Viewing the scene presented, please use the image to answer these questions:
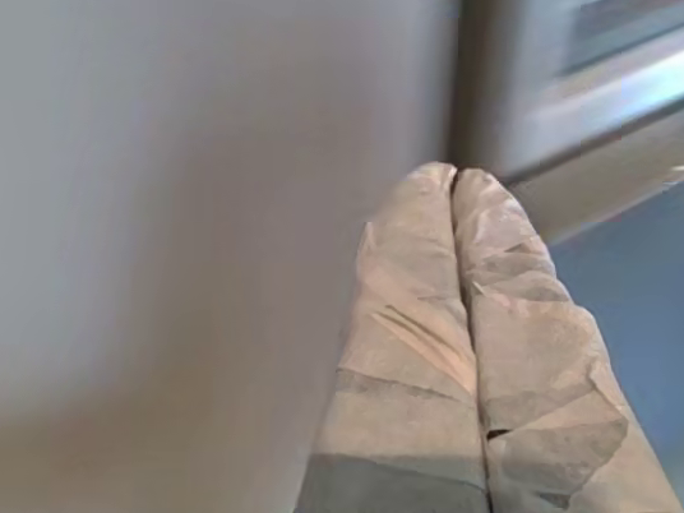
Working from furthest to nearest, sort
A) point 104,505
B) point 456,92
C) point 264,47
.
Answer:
point 104,505 > point 456,92 > point 264,47

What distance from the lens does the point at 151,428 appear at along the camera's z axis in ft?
2.050

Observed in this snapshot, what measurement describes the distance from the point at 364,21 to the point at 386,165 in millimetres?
125

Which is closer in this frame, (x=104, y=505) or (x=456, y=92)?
(x=456, y=92)

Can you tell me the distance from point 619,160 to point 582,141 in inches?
1.25

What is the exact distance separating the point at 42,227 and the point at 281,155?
5.55 inches

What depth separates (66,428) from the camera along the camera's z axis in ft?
1.879

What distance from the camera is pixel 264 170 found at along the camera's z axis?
0.505 m

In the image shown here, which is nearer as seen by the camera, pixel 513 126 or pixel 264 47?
pixel 264 47

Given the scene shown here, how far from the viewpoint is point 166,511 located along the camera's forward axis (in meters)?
0.721

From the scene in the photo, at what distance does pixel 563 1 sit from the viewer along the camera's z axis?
55.1cm

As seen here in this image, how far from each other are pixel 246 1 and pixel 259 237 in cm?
17.3

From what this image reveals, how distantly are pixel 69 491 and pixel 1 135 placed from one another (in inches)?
12.80

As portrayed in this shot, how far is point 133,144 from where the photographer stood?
0.438 metres

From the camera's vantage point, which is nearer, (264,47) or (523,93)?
(264,47)

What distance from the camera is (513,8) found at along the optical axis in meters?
0.502

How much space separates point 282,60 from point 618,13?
332 millimetres

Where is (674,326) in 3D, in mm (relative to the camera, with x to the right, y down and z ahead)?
(343, 71, 868)

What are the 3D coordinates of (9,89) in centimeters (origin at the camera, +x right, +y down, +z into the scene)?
(-14.9, -7.5, 37.9)

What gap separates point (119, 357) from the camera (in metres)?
0.551

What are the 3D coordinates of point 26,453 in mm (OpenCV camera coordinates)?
(-209, 129, 566)

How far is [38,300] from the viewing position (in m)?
0.478

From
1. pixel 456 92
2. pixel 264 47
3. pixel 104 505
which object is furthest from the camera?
pixel 104 505
